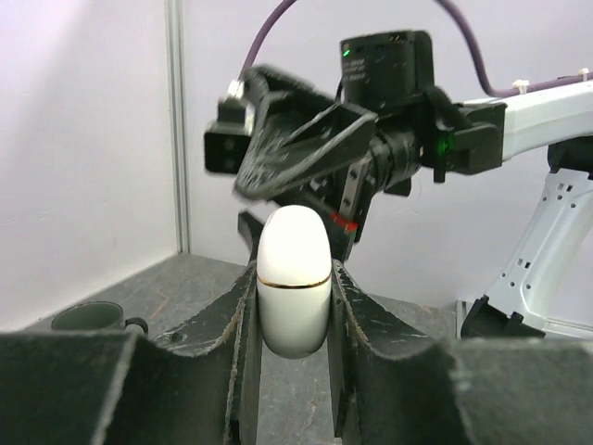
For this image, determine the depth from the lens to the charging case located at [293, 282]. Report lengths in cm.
The range from the camera to the charging case located at [293, 282] is 9.9 cm.
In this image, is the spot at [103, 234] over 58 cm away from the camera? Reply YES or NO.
YES.
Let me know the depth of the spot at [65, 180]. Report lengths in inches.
The range from the camera to the spot at [65, 180] is 27.3 in.
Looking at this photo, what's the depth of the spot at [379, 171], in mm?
Along the camera's viewing axis, the spot at [379, 171] is 264 mm out.
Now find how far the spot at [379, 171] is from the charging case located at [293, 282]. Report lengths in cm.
The direct distance between the charging case located at [293, 282] and the spot at [379, 171] works out to 18.3 cm.
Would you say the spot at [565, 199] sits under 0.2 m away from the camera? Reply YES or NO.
NO.
